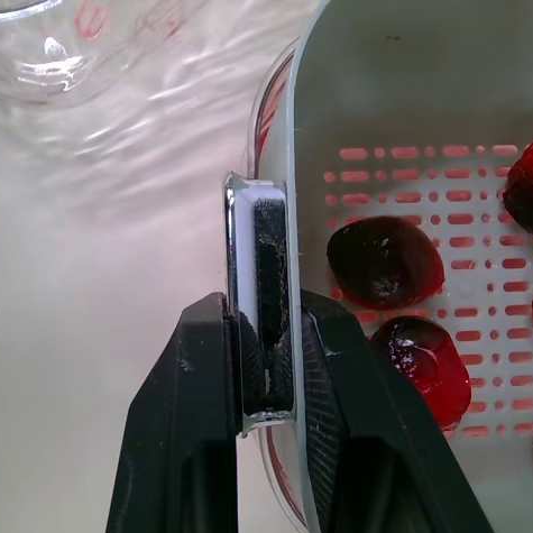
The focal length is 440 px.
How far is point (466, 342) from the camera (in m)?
0.150
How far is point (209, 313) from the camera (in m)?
0.079
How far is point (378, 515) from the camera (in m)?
0.060
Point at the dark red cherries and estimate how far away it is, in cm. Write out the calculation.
Location: (383, 259)
Opposite edges: (335, 280), (434, 245)
Size in the image = √((434 − 335)² + (280 − 245)²) = 105 px
True size ≈ 3.2 cm
Distance from the camera = focal length × true size / size in the image = 440 × 3.2 / 105 = 13.4 cm
